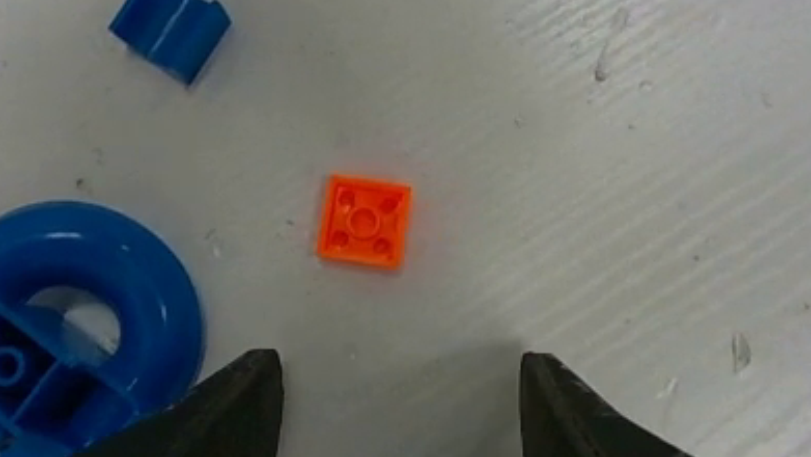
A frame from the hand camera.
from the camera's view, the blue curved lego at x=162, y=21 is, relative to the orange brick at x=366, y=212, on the left.
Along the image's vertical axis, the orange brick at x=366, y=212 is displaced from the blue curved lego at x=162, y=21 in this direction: down.
